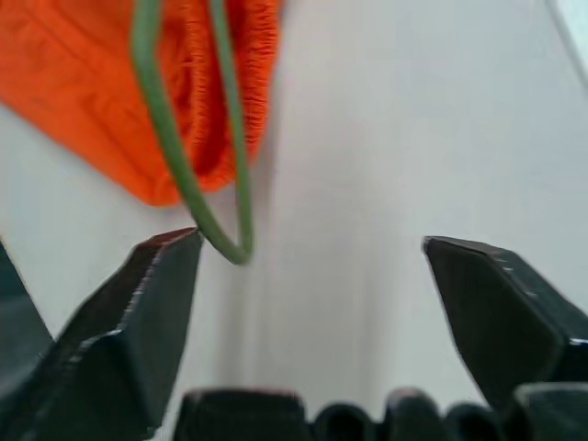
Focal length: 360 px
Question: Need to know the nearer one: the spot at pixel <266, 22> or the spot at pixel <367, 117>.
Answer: spot at pixel <266, 22>

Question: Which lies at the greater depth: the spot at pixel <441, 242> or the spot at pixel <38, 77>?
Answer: spot at pixel <38, 77>

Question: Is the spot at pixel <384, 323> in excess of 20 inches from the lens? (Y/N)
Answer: N

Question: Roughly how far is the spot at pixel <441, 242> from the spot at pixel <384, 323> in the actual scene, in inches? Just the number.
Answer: 4.5

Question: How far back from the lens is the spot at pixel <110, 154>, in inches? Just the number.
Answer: 7.2

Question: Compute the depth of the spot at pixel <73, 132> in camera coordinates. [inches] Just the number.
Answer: 7.3

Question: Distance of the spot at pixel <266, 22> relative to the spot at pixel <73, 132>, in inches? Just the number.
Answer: 4.4

